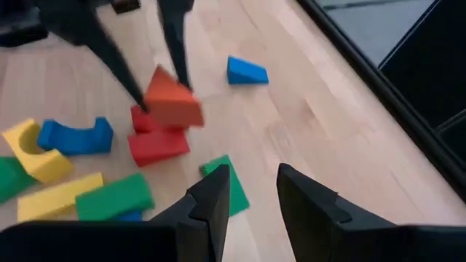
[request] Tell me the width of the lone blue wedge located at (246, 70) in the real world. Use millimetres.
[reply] 34 millimetres.
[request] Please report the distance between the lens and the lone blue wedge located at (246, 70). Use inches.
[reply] 13 inches.
